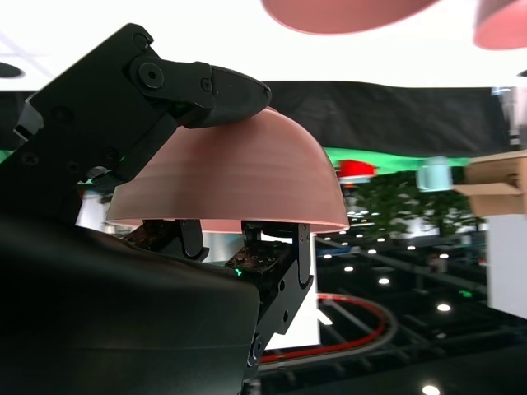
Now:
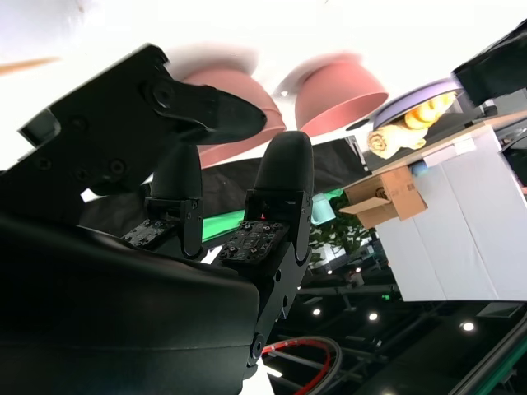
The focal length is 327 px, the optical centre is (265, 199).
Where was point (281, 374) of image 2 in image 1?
[330, 323]
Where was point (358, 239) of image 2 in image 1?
[457, 225]
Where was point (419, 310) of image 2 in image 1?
[501, 322]
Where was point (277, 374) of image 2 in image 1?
[327, 321]
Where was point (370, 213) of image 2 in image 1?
[489, 200]
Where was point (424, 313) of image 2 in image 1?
[506, 327]
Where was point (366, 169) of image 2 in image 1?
[514, 141]
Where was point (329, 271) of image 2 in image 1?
[411, 247]
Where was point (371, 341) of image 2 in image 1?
[433, 329]
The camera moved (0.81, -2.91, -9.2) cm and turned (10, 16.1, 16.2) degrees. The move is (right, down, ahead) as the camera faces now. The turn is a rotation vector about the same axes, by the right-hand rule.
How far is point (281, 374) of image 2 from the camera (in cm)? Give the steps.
Same point in image 1: (330, 323)
Lens distortion: small
Without the rotation = (330, 323) rotated by (-10, -16.1, -16.2) degrees = (282, 376)
Disparity in y = 376 - 374 = 2 px, too small to triangulate
Depth ~ 498.5 cm
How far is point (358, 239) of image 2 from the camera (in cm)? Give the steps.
Same point in image 1: (457, 225)
Lens distortion: small
Without the rotation = (457, 225) rotated by (-10, -16.1, -16.2) degrees = (358, 239)
Disparity in x = 358 - 358 = 0 px, too small to triangulate
Depth ~ 402.0 cm
